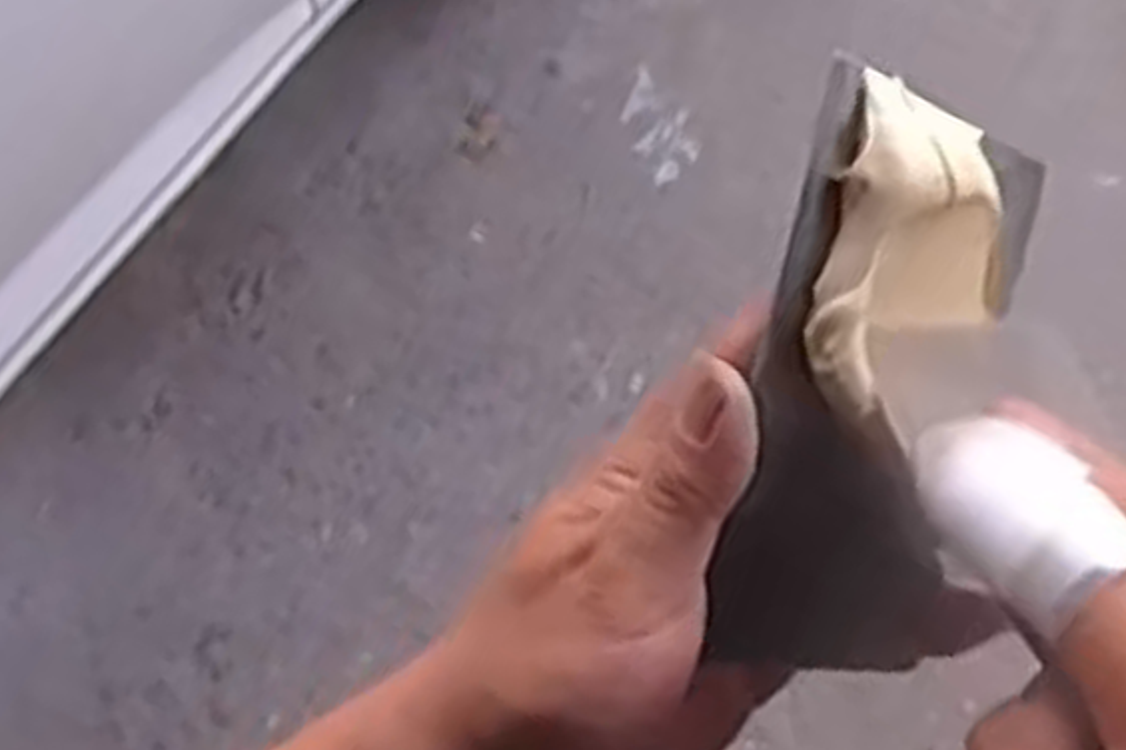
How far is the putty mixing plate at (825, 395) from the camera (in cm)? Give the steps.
Endpoints: (895, 76), (786, 668)
True size ≈ 13.5 cm
Apparent size = √((895 − 786)² + (668 − 76)²) = 602 px
Focal length ≈ 1600 px
Distance from the camera = focal length × true size / apparent size = 1600 × 13.5 / 602 = 35.9 cm
